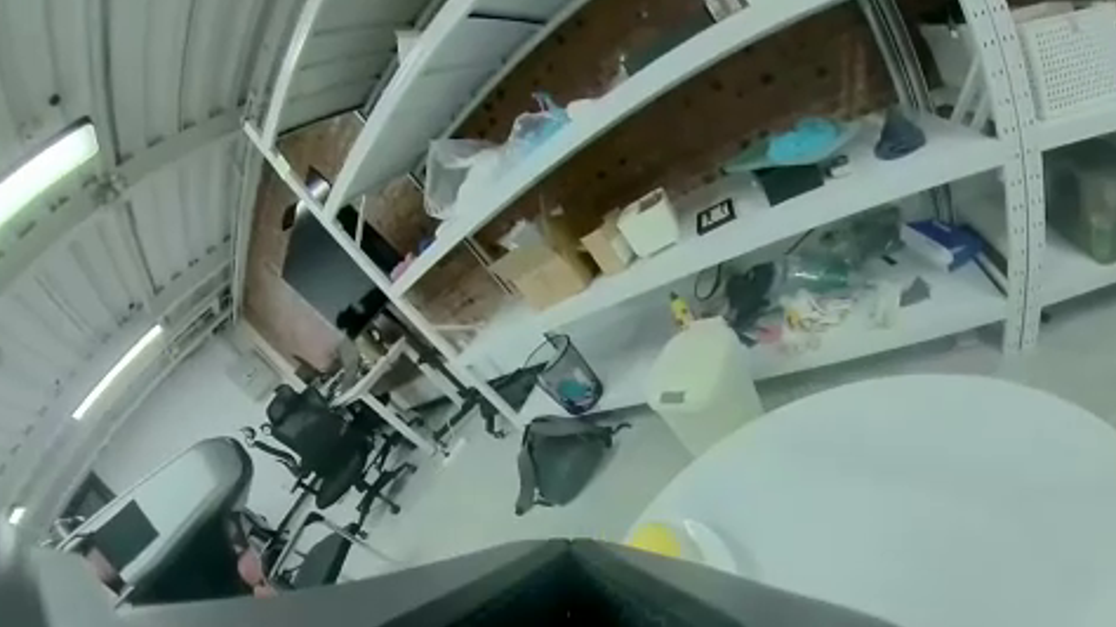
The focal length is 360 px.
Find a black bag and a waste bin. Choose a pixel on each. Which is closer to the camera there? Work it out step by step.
Black bag: pixel (563, 453), depth ≈ 138.8 cm
Waste bin: pixel (705, 399), depth ≈ 78.7 cm
Compare the depths: 78.7 < 138.8
Answer: waste bin
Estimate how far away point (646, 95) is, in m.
0.629
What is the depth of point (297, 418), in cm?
222.9
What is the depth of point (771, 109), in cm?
98.2
